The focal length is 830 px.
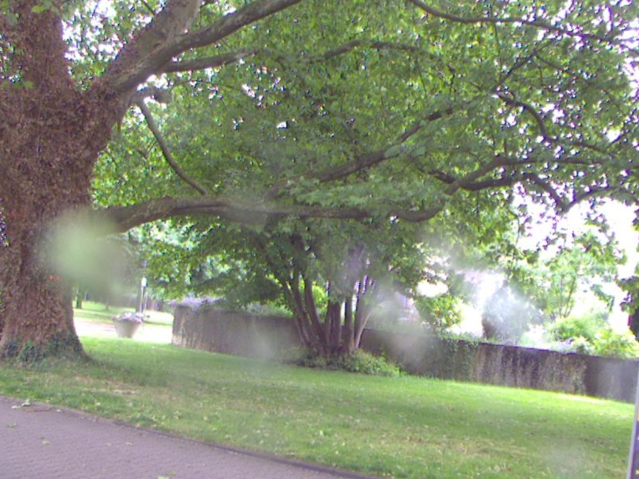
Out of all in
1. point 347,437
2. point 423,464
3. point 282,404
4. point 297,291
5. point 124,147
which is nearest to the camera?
point 423,464

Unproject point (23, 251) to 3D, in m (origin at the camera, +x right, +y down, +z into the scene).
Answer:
(-4.77, 0.20, 13.22)

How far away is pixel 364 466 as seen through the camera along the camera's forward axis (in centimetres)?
809

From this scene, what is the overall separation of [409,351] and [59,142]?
629 inches

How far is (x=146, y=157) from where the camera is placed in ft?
69.7

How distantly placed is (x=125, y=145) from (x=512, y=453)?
1320cm

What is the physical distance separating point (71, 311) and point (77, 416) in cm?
413

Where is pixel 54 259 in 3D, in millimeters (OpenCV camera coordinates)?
(-4304, 323, 13377)

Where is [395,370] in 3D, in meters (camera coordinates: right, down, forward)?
(2.43, 4.04, 26.17)

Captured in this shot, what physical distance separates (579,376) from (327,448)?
18.1m

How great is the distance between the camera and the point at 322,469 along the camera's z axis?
26.5 feet

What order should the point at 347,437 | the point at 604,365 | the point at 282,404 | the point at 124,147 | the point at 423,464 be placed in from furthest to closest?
the point at 604,365 → the point at 124,147 → the point at 282,404 → the point at 347,437 → the point at 423,464

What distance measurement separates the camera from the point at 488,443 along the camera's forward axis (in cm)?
1082

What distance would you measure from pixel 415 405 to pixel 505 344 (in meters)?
11.7

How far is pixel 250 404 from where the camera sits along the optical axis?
40.4 feet

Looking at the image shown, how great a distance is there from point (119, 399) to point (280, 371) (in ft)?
38.9

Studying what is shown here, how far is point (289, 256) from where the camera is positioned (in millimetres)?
22433

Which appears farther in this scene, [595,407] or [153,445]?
[595,407]

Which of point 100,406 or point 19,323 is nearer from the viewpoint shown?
point 100,406

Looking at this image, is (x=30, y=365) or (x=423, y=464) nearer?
(x=423, y=464)

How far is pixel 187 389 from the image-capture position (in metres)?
12.9

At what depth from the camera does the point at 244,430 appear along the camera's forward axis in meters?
9.36

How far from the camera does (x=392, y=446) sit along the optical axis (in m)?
9.30
